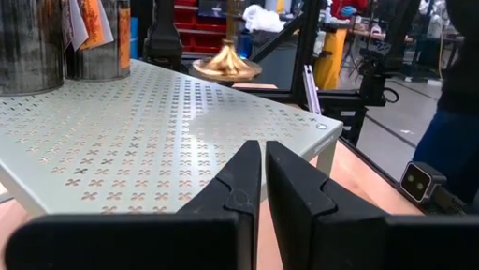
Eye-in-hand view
To get the orange tag at [91, 13] more centred, should the arm rotate the camera a bit right? -> no
If the gripper slid straight sideways into the orange tag at [91, 13], which side of the orange tag at [91, 13], as the camera sees it, would take the hit, left or right? -> right
